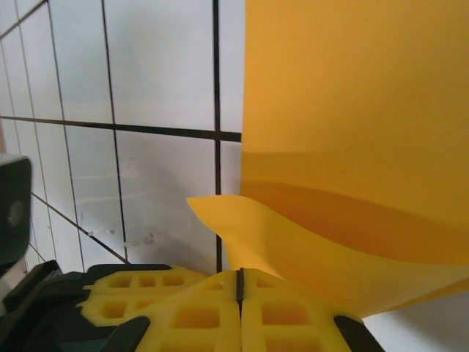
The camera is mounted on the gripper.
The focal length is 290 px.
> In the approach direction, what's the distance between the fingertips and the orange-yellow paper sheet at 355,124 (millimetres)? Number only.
16
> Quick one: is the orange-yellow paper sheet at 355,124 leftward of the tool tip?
No
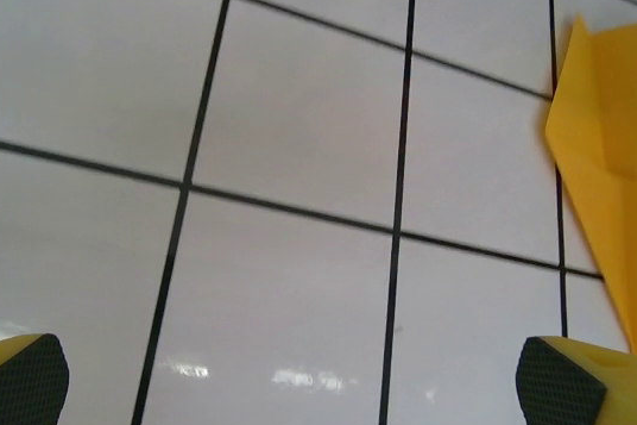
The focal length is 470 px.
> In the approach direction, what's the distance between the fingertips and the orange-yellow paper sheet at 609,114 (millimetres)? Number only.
203
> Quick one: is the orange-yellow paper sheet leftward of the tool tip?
No
